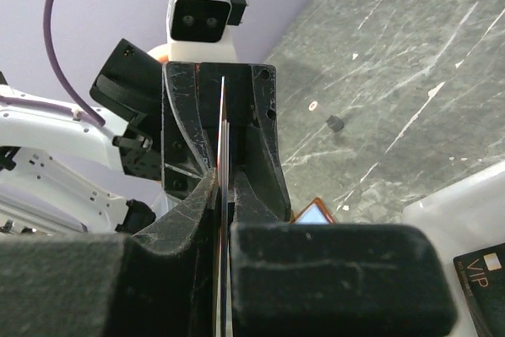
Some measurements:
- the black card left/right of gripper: right
